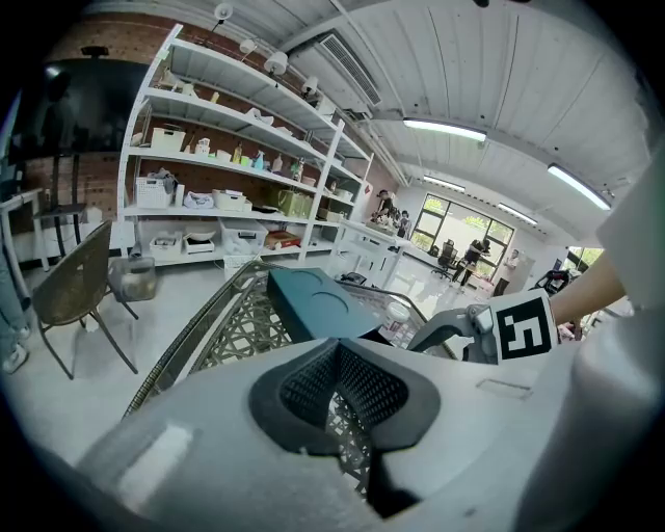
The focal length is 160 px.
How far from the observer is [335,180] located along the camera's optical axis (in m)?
2.783

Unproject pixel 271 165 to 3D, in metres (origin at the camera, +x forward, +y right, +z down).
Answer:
(1.816, -0.825, -1.288)

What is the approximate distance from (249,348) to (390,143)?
4.583m

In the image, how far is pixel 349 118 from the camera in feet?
7.203

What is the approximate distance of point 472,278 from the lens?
439.0cm

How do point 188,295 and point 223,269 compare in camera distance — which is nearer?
point 188,295

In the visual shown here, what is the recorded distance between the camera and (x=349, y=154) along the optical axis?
95.28 inches

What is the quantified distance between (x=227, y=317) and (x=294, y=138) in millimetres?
1722

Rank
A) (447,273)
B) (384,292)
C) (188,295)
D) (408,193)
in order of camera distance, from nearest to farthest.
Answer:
(384,292) < (188,295) < (447,273) < (408,193)

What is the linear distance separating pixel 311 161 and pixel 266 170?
0.963m

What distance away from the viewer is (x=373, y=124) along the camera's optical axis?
2.616 meters

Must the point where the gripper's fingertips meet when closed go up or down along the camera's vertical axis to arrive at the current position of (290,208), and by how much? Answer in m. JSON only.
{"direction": "up", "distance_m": 0.677}

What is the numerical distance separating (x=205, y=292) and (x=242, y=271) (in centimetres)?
104.7

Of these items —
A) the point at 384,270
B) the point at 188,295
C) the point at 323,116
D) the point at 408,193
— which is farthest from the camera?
the point at 408,193

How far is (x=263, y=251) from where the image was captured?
1.694m

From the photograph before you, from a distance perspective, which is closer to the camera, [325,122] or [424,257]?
[325,122]

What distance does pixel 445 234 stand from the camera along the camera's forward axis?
15.948 ft

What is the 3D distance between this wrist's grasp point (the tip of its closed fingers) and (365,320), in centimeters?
20.0

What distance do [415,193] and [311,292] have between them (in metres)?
6.048

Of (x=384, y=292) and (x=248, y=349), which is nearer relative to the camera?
(x=248, y=349)

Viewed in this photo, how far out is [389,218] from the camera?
72.46 inches

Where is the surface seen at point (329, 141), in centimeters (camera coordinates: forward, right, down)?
(210.5, -6.1, -189.2)

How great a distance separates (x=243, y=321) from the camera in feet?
0.927

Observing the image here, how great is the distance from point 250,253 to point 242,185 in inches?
36.67

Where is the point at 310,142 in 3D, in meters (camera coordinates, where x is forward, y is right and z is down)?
(2.013, -0.355, -1.800)

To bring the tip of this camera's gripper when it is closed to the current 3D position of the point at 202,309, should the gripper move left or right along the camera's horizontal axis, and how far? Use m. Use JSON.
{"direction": "left", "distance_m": 0.267}

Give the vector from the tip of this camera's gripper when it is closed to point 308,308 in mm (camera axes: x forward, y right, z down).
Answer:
(167, -55, 30)
